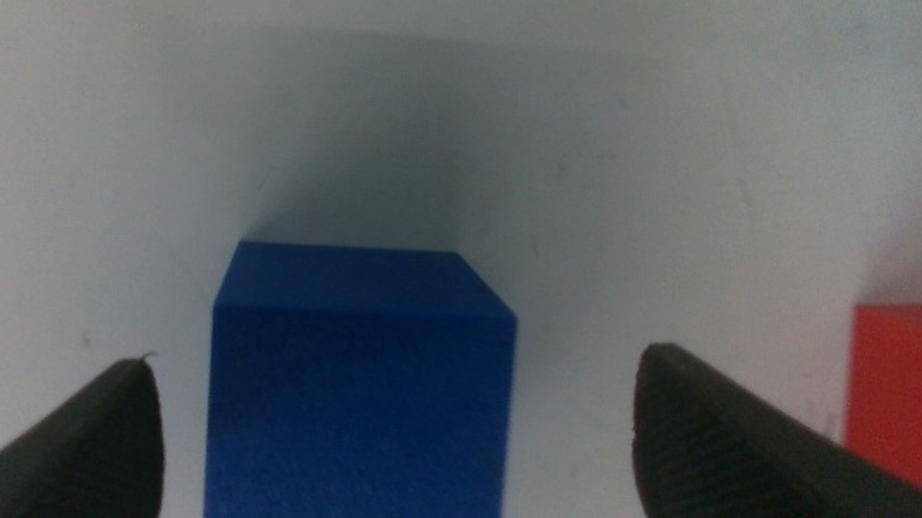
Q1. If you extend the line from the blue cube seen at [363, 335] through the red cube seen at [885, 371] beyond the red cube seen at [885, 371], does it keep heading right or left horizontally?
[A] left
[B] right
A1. B

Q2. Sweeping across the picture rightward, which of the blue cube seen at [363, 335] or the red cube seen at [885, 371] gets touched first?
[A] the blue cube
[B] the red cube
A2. A

